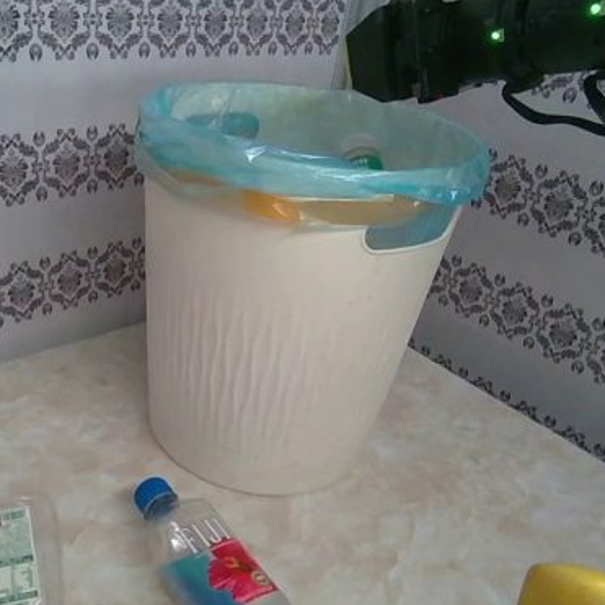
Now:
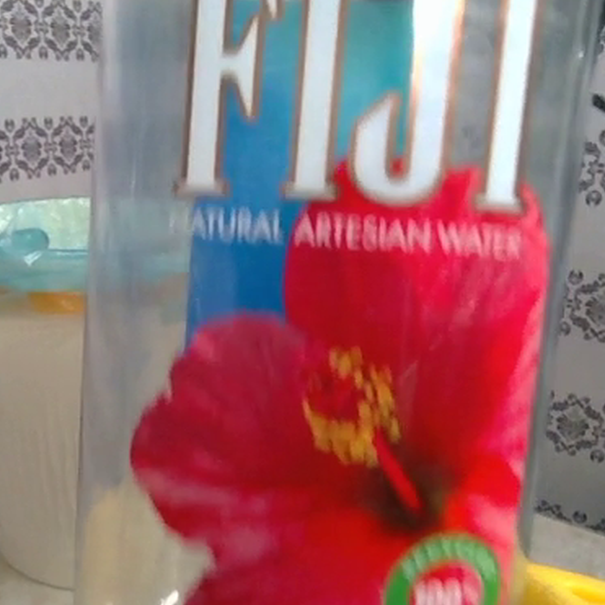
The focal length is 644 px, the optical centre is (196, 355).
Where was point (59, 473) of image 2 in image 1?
[228, 375]
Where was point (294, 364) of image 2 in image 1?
out of view
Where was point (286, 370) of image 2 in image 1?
out of view
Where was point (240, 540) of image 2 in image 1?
out of view
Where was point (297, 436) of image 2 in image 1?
out of view
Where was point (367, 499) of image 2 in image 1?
out of view
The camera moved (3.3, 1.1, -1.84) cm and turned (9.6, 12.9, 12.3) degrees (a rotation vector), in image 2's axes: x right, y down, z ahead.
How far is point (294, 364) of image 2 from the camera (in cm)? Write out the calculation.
Same point in image 1: out of view, so can't triangulate
Estimated depth ≈ 6.1 cm
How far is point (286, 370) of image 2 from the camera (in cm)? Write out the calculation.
Same point in image 1: out of view, so can't triangulate
Estimated depth ≈ 6.1 cm
